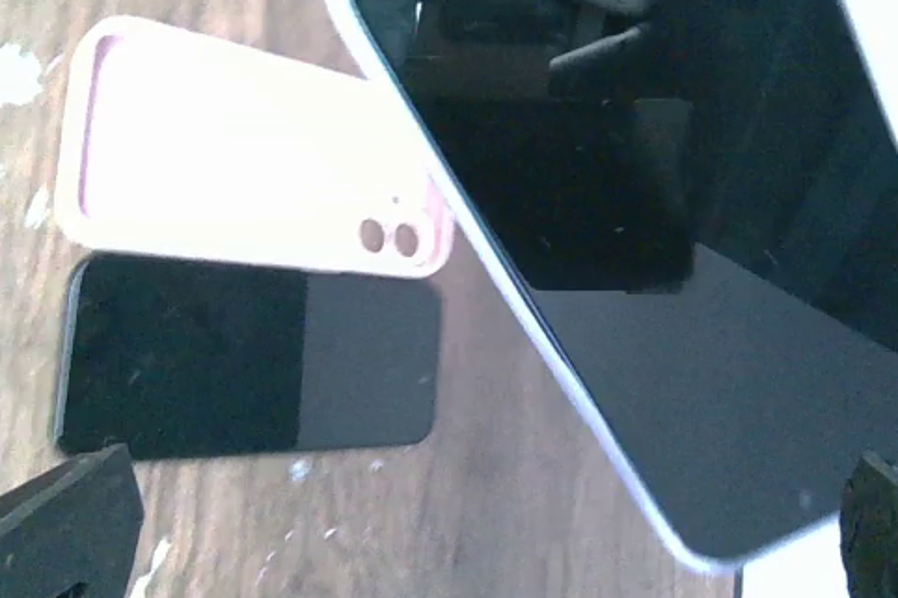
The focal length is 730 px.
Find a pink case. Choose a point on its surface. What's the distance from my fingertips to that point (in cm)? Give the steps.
Where the fingertips would meet: pixel (502, 504), depth ≈ 9.5 cm
Pink case: pixel (209, 149), depth ≈ 26.3 cm
Ahead = object depth - fingertip depth = 26.3 - 9.5 = 16.8 cm
Right of the fingertips ≈ -10.3 cm
Down from the fingertips ≈ -6.8 cm
Straight-line distance = √(ahead² + right² + down²) = √(16.8² + (-10.3)² + (-6.8)²) = 20.8 cm
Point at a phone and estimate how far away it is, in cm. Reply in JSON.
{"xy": [192, 358], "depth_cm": 25.5}
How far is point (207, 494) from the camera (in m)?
0.27
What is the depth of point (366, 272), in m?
0.30
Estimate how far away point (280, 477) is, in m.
0.28
